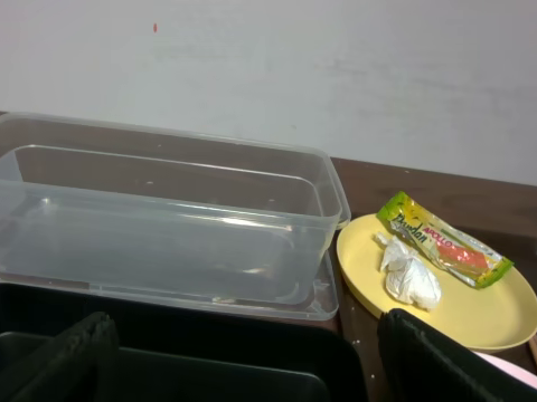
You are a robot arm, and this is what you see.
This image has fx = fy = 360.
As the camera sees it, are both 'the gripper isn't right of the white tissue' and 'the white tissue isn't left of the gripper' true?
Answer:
Yes.
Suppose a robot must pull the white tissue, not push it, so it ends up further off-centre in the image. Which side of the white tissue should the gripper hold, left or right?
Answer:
Right.
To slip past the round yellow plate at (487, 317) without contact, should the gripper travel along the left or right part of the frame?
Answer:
Left.
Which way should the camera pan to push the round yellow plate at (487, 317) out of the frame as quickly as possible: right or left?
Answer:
Left.
